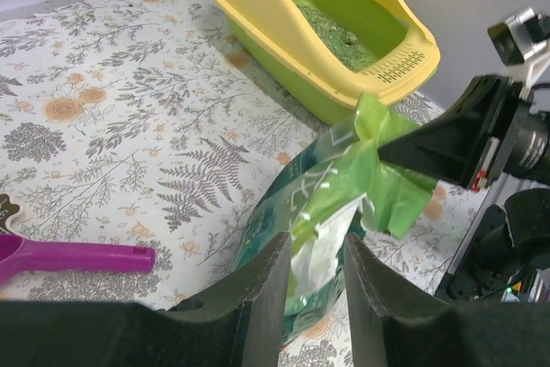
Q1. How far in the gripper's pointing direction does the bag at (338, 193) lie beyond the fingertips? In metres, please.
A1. 0.081

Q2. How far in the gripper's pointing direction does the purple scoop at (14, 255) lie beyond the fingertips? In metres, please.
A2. 0.070

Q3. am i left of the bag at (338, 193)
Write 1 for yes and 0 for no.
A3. 1

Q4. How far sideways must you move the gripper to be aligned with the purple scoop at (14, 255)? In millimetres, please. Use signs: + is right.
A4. -271

